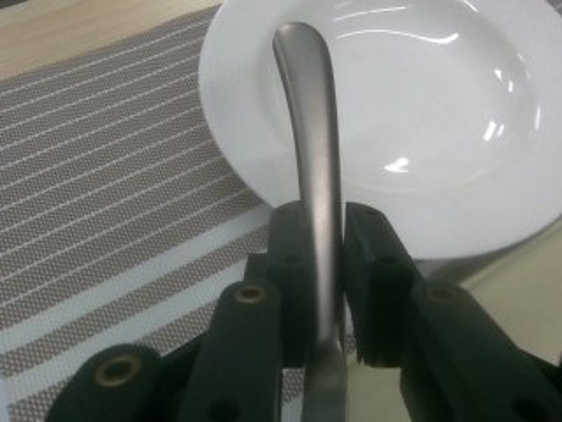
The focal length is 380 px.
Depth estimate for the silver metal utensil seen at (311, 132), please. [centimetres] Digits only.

10.0

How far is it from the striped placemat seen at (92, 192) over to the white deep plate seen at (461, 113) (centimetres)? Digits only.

21.3

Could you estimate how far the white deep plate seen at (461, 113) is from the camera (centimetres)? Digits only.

22.0

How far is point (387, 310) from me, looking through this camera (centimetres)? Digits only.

7.4

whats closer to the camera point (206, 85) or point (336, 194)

point (336, 194)

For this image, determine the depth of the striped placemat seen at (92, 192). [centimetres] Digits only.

20.7

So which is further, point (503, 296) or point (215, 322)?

point (503, 296)

